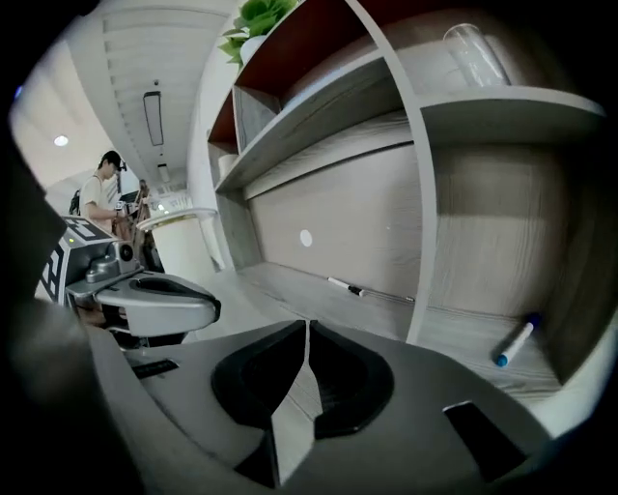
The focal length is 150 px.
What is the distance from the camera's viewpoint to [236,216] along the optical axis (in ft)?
1.81

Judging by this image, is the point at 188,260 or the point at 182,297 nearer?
the point at 182,297

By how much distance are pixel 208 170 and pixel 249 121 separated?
1.13 metres

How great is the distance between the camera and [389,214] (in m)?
0.23

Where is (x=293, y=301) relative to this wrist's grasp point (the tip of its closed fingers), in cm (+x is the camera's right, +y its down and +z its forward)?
(-2.9, 6.9, 21.3)

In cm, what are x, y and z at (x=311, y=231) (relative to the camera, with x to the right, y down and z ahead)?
(0.7, -4.3, 38.8)

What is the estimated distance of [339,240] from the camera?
13.05 inches

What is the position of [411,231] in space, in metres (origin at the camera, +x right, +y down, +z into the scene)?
(0.172, -0.027, 0.214)

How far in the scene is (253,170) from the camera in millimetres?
363

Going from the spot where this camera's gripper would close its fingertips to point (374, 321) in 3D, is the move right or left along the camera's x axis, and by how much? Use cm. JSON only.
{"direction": "right", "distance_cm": 11.7}

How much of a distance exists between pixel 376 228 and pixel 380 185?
0.08 m

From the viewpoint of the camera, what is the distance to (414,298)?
23.5 cm

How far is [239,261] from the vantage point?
0.58 meters

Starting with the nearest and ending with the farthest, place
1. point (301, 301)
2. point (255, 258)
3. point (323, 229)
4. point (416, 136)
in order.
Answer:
1. point (416, 136)
2. point (301, 301)
3. point (323, 229)
4. point (255, 258)

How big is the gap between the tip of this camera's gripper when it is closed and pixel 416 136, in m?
0.17

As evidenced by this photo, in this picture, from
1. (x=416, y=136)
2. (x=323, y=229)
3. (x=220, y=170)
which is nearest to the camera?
(x=416, y=136)

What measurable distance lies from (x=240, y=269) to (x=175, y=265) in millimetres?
452

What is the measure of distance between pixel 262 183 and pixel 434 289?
0.53 m

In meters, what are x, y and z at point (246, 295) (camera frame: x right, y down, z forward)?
(-0.171, 0.132, 0.374)

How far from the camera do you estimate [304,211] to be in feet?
1.25

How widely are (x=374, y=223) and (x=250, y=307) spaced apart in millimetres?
326

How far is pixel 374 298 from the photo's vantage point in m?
0.28

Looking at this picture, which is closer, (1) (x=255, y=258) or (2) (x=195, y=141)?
(1) (x=255, y=258)

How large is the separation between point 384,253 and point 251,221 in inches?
21.02

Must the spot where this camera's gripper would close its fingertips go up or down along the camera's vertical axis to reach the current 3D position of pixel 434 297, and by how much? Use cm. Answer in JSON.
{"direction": "down", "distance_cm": 3.6}

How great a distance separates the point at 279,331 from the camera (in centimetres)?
9.2

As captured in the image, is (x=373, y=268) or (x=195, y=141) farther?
(x=195, y=141)
